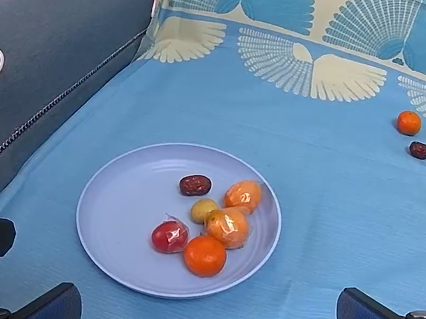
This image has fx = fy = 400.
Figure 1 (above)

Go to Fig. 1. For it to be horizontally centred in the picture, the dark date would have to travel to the left.
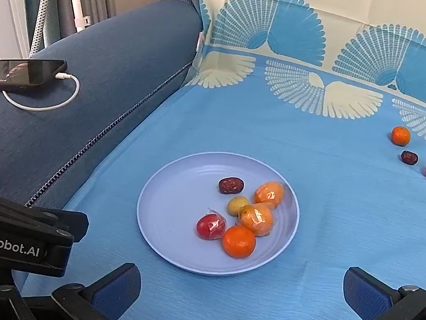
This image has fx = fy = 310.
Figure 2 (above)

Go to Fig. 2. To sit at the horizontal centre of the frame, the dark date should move left.
